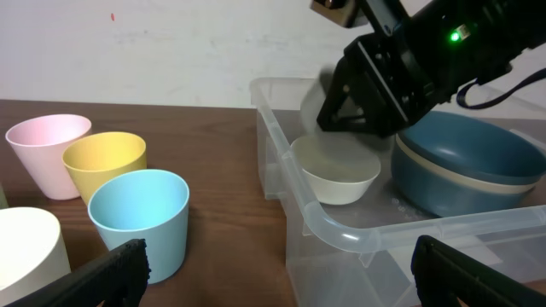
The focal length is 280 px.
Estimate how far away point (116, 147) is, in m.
0.314
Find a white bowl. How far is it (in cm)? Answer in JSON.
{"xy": [339, 174], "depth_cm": 36.6}
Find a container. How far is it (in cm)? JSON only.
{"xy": [351, 241], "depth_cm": 15.0}
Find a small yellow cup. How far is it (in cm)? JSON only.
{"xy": [105, 154], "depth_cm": 31.3}
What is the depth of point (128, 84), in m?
0.556
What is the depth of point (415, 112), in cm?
19.1
